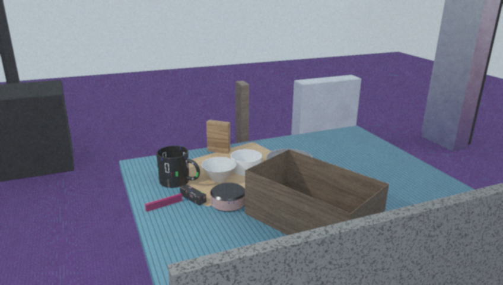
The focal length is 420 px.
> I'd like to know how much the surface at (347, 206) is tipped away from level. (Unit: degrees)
90 degrees
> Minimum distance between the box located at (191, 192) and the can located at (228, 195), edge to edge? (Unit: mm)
9 mm
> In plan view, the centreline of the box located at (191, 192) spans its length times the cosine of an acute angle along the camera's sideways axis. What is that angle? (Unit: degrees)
43 degrees
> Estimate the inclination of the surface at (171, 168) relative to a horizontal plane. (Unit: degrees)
89 degrees
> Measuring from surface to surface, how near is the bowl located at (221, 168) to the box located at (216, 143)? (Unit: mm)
118 mm
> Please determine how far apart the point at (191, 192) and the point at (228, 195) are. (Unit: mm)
95 mm
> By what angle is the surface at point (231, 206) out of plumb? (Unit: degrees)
0 degrees
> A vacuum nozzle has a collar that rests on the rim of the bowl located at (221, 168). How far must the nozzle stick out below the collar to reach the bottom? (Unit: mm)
40 mm
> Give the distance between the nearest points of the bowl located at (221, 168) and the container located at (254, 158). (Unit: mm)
5 mm
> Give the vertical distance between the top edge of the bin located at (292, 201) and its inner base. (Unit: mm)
110 mm
